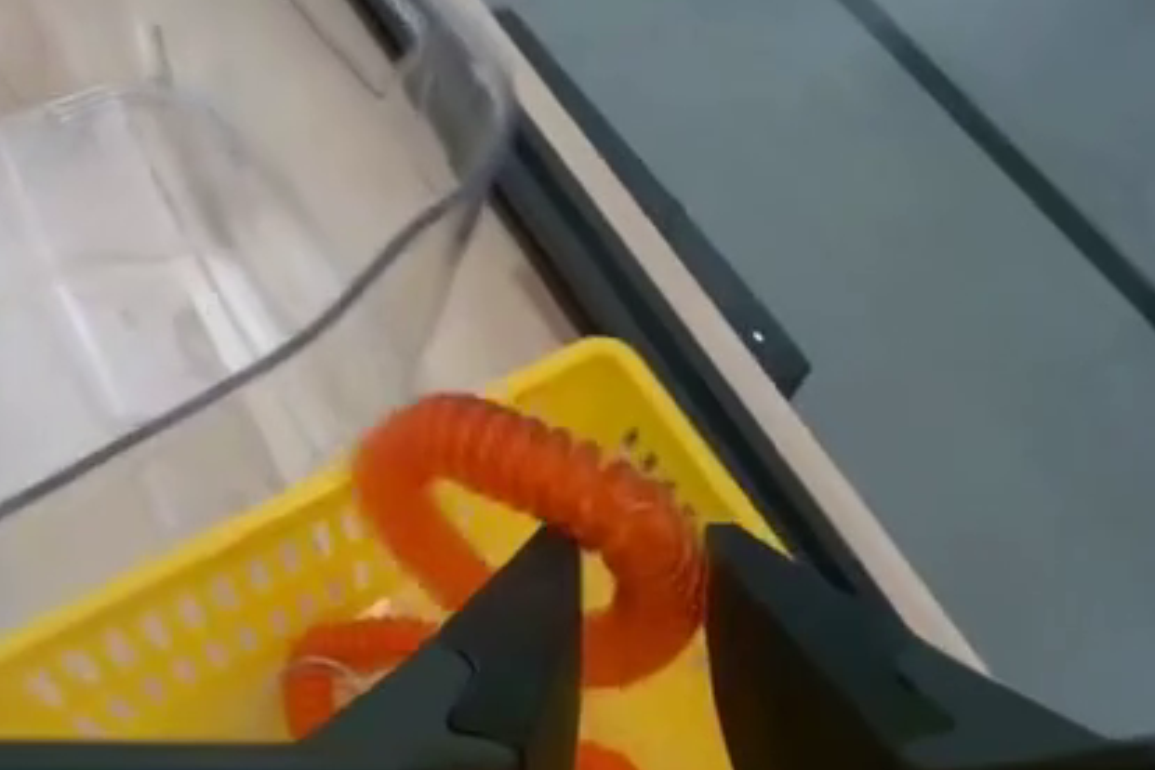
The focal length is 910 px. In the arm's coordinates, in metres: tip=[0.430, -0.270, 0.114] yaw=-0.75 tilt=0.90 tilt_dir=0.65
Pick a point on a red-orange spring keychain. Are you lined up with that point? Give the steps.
Red-orange spring keychain: pixel (461, 439)
Going straight down, the gripper lands at: (642, 552)
Gap right in the picture ≈ -0.023 m
Gap up in the picture ≈ 0.011 m
Picture right, in the arm's axes = (cos(yaw), sin(yaw)) = (cos(-0.75), sin(-0.75)) = (0.732, -0.682)
Picture up, in the arm's axes = (-sin(yaw), cos(yaw)) = (0.682, 0.732)
Move = gap right · picture right + gap up · picture up = -0.023 · (0.732, -0.682) + 0.011 · (0.682, 0.732) = (-0.009, 0.024) m
Goal = tip + move = (0.430, -0.270) + (-0.009, 0.024) = (0.421, -0.246) m
Distance to move = √((-0.009)² + 0.024²) = 0.026 m
Lined up (within 0.02 m)? 0.026 ≥ 0.02, so no
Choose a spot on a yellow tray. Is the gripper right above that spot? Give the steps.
Yellow tray: pixel (146, 662)
Going straight down, the gripper lands at: (642, 552)
Gap right in the picture ≈ -0.073 m
Gap up in the picture ≈ 0.005 m, ignoring height (the point only appears below the landing spot because of the viewpoint)
Picture right, in the arm's axes = (cos(yaw), sin(yaw)) = (cos(-0.75), sin(-0.75)) = (0.732, -0.682)
Picture up, in the arm's axes = (-sin(yaw), cos(yaw)) = (0.682, 0.732)
Move = gap right · picture right + gap up · picture up = -0.073 · (0.732, -0.682) + 0.005 · (0.682, 0.732) = (-0.050, 0.053) m
Goal = tip + move = (0.430, -0.270) + (-0.050, 0.053) = (0.380, -0.217) m
Distance to move = √((-0.050)² + 0.053²) = 0.073 m
Lined up (within 0.02 m)? 0.073 ≥ 0.02, so no
